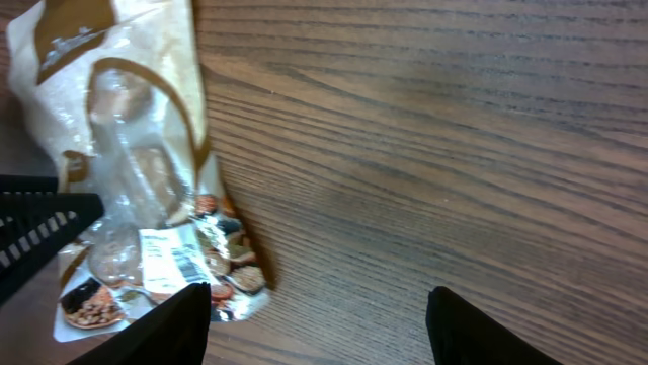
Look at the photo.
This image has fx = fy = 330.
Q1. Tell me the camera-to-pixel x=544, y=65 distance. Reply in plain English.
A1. Depth: 140 mm.

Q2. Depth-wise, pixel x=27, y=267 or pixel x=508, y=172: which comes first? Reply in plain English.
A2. Should be pixel x=508, y=172.

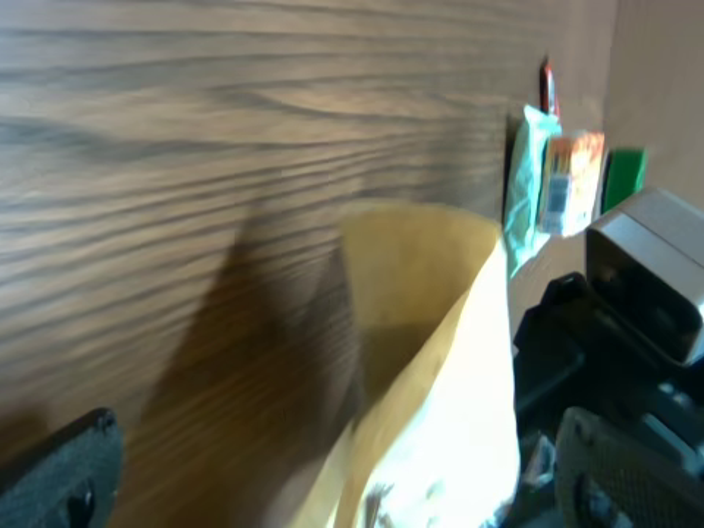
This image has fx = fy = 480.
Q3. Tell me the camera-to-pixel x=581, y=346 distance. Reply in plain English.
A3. Depth: 183 mm.

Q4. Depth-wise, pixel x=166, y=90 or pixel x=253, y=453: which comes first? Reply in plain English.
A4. Should be pixel x=166, y=90.

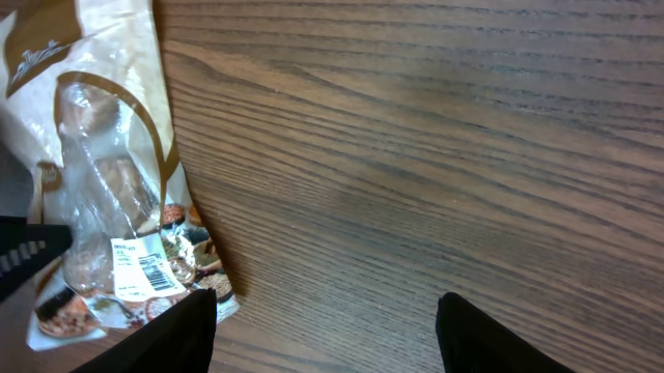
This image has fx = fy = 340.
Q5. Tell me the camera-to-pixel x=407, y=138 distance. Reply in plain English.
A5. Depth: 163 mm.

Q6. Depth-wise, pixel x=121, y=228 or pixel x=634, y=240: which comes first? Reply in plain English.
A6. Should be pixel x=634, y=240.

